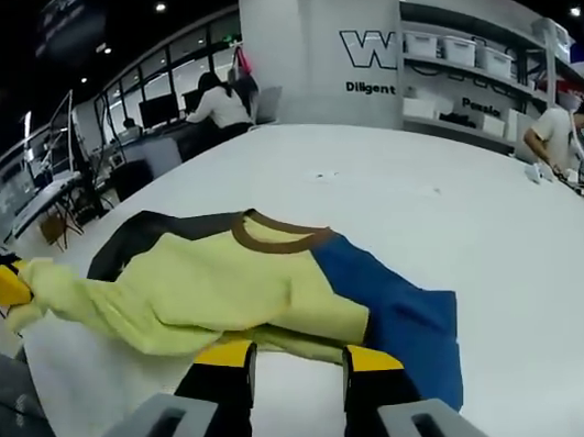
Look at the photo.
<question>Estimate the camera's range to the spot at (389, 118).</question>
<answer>Around 221 cm</answer>
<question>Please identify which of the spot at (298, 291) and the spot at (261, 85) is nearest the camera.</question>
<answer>The spot at (298, 291)</answer>
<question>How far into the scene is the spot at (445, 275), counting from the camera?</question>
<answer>Around 21 cm</answer>
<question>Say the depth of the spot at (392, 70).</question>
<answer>Around 191 cm</answer>
